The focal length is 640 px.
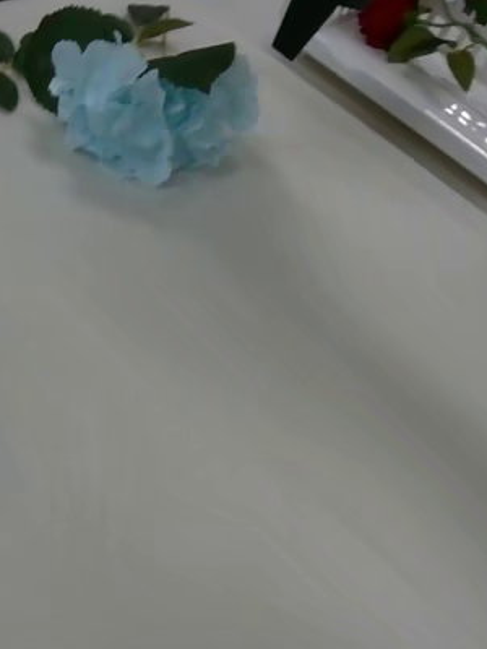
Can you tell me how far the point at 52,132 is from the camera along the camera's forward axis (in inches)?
21.59

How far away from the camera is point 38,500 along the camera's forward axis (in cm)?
34.3

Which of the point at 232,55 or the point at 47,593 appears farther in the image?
the point at 232,55

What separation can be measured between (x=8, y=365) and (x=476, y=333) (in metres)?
0.394

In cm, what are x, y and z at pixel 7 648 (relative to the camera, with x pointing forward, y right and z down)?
(29.2, -11.5, 15.8)

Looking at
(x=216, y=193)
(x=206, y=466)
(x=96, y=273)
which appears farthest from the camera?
(x=216, y=193)

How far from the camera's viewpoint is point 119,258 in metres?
0.481

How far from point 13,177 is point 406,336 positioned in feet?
1.108

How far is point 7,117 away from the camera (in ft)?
1.775

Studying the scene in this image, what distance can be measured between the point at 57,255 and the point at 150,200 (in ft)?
0.348

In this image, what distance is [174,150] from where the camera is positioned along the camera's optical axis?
533mm

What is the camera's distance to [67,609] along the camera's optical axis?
0.312 metres

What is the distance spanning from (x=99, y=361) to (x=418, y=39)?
625 millimetres

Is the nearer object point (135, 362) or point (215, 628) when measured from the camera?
point (215, 628)

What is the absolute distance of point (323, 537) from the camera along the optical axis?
38.8 cm

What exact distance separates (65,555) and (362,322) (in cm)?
30.4

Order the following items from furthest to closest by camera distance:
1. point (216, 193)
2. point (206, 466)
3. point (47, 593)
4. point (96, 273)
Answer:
point (216, 193), point (96, 273), point (206, 466), point (47, 593)

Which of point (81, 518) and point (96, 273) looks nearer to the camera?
point (81, 518)

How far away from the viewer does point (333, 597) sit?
0.364 meters

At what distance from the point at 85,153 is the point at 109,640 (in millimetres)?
389

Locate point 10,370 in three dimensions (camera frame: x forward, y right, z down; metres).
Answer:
(0.390, -0.144, 0.029)

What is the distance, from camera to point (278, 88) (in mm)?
722

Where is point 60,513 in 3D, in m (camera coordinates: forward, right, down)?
(0.343, -0.101, 0.105)
